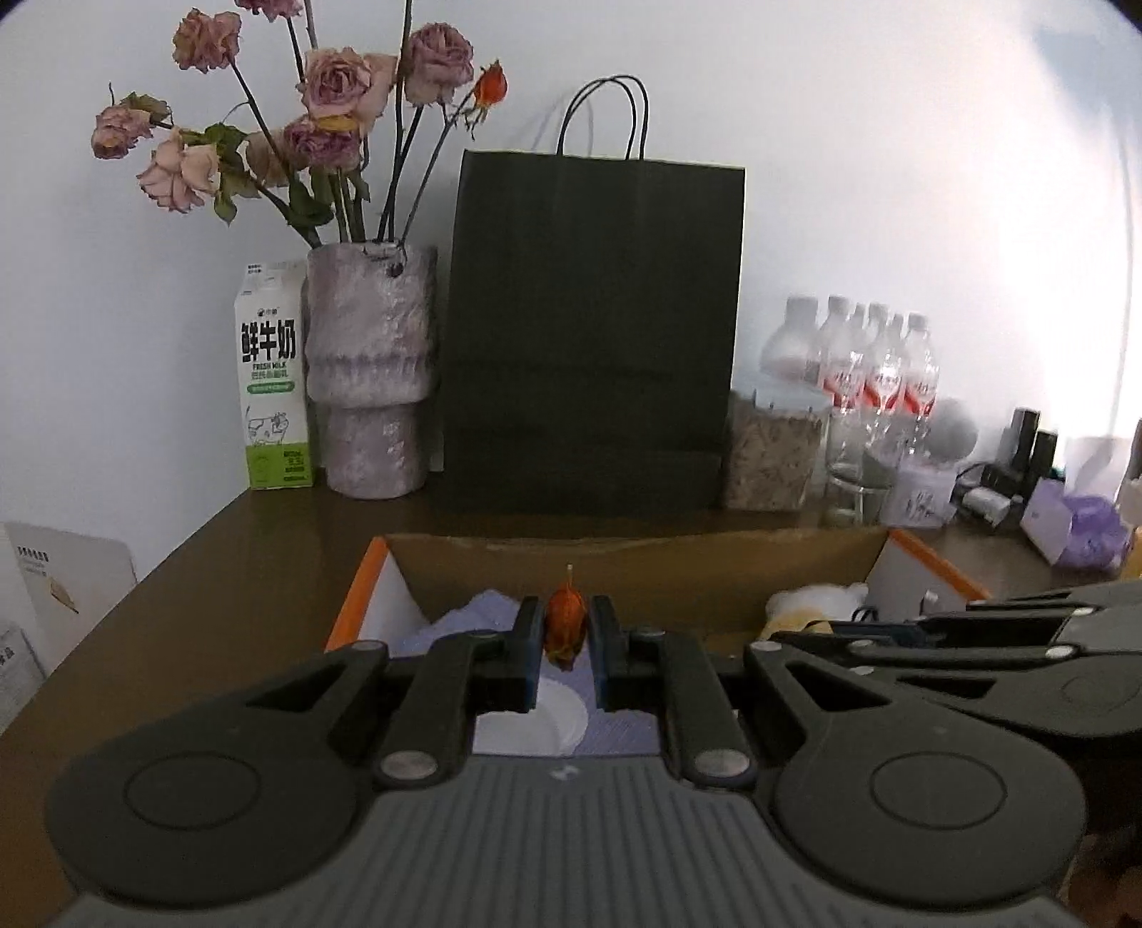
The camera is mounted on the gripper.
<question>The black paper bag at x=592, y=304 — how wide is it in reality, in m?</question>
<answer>About 0.250 meters.</answer>
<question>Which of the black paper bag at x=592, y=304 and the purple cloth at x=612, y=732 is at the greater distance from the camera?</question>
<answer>The black paper bag.</answer>
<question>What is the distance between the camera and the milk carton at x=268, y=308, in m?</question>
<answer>About 0.441 meters.</answer>
